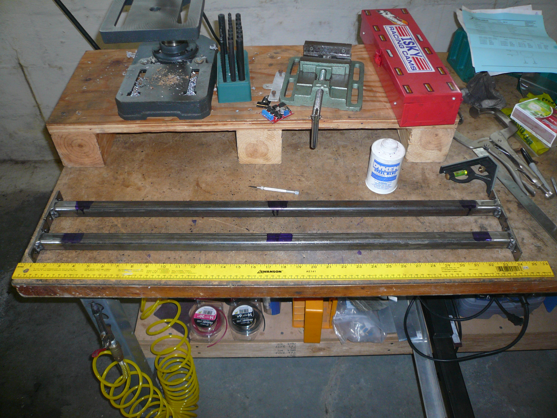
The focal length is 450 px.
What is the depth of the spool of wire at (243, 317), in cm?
120.8
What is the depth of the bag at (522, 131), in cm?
100.6
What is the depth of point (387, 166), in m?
0.830
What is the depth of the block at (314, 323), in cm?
112.8
